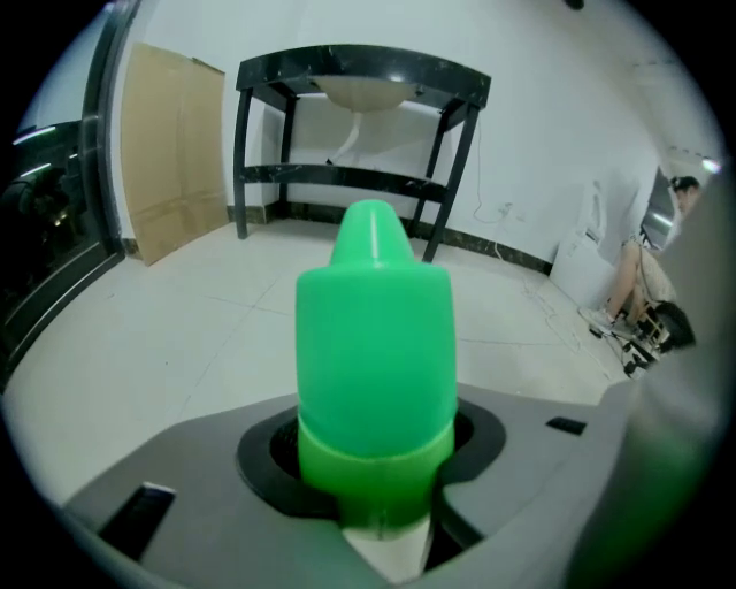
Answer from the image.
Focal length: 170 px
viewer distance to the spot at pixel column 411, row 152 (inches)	33.4
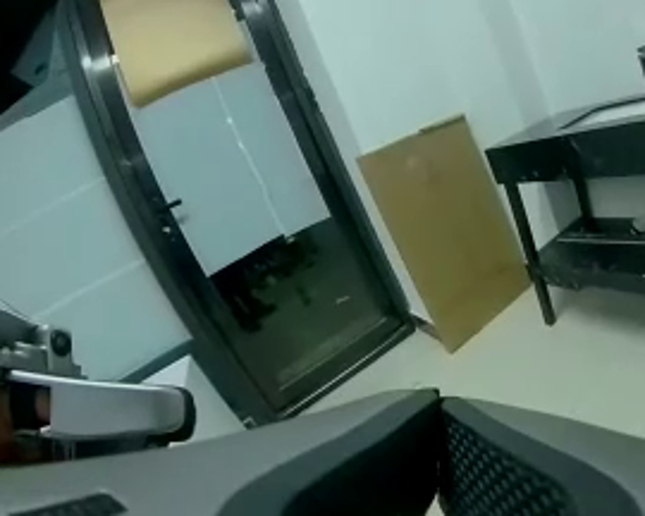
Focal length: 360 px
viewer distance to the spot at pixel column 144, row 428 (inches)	7.5
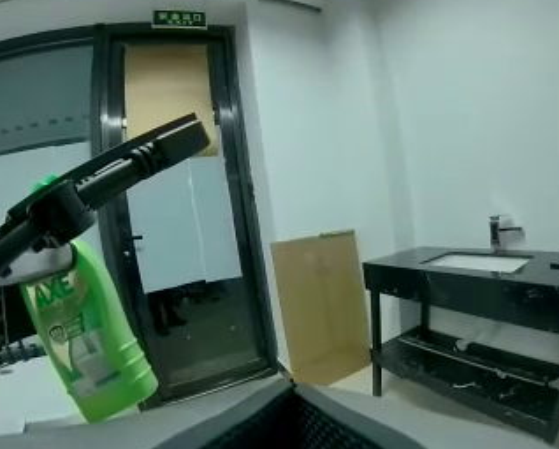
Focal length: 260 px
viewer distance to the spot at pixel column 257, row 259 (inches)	70.1
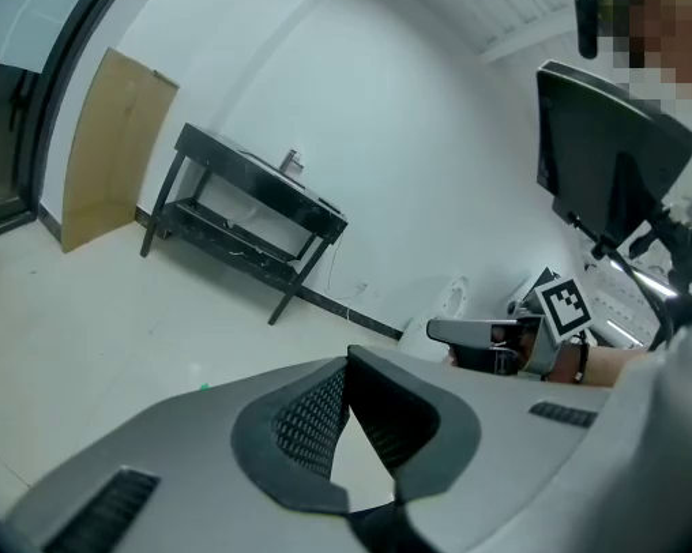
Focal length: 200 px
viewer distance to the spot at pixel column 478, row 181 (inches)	58.7
